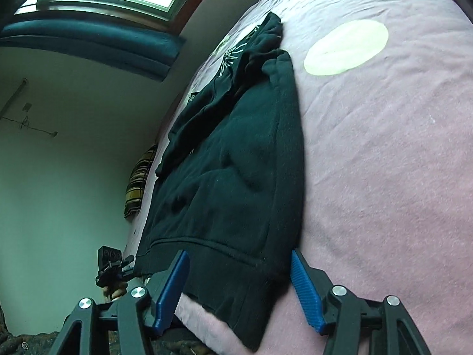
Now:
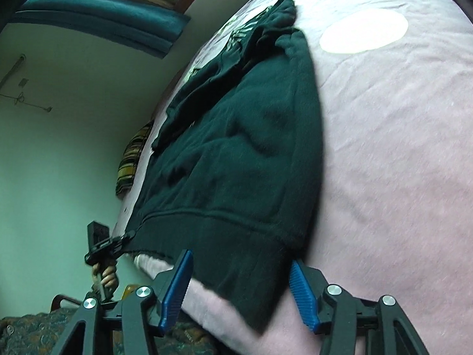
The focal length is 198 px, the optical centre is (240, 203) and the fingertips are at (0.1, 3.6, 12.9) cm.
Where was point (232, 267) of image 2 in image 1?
[228, 294]
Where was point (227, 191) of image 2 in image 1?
[221, 224]
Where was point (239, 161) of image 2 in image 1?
[231, 195]
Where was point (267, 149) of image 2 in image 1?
[254, 184]
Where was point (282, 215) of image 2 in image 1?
[267, 251]
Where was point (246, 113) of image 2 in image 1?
[235, 146]
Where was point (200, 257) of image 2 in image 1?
[201, 283]
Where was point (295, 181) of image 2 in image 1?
[275, 217]
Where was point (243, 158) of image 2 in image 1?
[234, 192]
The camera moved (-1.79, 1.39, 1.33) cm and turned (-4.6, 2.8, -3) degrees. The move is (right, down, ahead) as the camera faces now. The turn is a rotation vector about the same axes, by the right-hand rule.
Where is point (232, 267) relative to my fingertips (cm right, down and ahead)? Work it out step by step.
In image 1: (228, 294)
Lens distortion: too large to triangulate
Depth by eye ≈ 15.2 cm
Right of the camera = (x − centre x) × depth / focal length = (232 − 240) × 15.2 / 198 = -0.6 cm
Down from the camera = (y − centre y) × depth / focal length = (267 − 203) × 15.2 / 198 = 4.9 cm
Offset = (right, down, depth) − fingertips = (-0.6, 4.9, 15.2) − (0.1, 3.6, 12.9) = (-0.7, 1.3, 2.3) cm
Is that point where the fingertips would close? no
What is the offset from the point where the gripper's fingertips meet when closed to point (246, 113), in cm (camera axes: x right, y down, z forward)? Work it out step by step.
In image 1: (235, 146)
Lens distortion: small
With the camera's turn undone = (235, 146) rotated by (4.6, -2.8, 3) degrees = (229, 128)
Shift in x = 229 − 246 = -17 px
Pixels from centre = 229 − 240 = -11 px
Depth = (focal length × move right − pixels from centre × move ahead) / shift = (198 × (-1.79) − (-11) × 1.33) / (-17) = (-354.42 − (-14.63)) / (-17) = -339.79 / (-17) = 20.0 cm
Right of the camera ≈ 0.7 cm
Down from the camera ≈ -9.8 cm
Offset = (right, down, depth) − fingertips = (0.7, -9.8, 20.0) − (0.1, 3.6, 12.9) = (0.6, -13.4, 7.1) cm
Is that point where the fingertips would close? no
